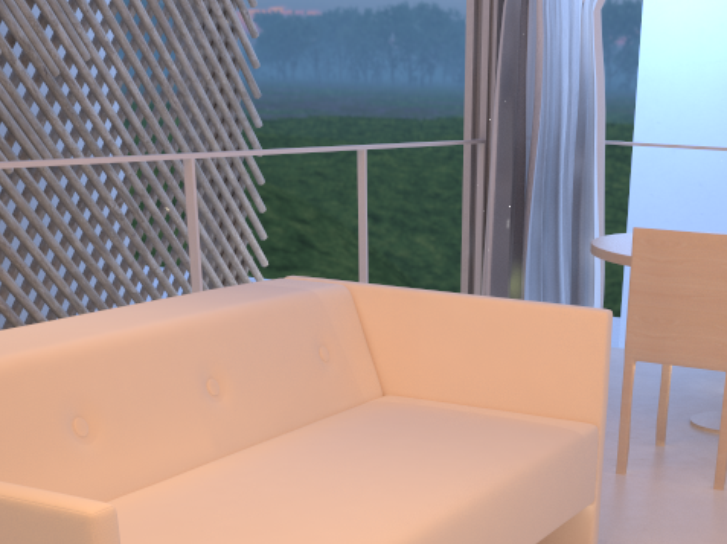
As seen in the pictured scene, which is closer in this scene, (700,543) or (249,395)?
(249,395)

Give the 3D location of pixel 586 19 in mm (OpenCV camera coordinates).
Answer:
(514, -550, 3105)

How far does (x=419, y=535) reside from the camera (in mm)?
1233

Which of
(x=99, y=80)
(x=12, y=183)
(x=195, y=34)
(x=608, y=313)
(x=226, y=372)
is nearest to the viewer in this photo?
(x=226, y=372)

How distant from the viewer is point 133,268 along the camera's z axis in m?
4.90

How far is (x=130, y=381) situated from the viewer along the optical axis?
4.62ft

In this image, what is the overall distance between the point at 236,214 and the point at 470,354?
389 cm

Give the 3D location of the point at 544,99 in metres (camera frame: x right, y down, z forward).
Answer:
(0.43, -0.39, 3.17)

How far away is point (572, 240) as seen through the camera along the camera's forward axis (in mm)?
3135

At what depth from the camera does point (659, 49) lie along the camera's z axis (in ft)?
30.7

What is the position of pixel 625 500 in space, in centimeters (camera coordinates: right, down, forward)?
(42, 35, 199)

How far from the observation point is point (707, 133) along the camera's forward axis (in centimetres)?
921

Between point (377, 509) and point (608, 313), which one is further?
point (608, 313)

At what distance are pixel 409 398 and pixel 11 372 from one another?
65cm

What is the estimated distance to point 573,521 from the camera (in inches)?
66.6

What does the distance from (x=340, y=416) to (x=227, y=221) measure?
3.89m

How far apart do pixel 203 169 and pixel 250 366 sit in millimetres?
4038

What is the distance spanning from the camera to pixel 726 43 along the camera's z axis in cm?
911

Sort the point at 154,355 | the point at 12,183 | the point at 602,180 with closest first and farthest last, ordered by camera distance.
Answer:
the point at 154,355
the point at 602,180
the point at 12,183

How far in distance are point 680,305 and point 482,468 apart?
755 millimetres

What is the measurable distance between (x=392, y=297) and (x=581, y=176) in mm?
1437

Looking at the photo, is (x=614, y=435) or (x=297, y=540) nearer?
(x=297, y=540)

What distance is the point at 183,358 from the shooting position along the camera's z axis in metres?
1.49
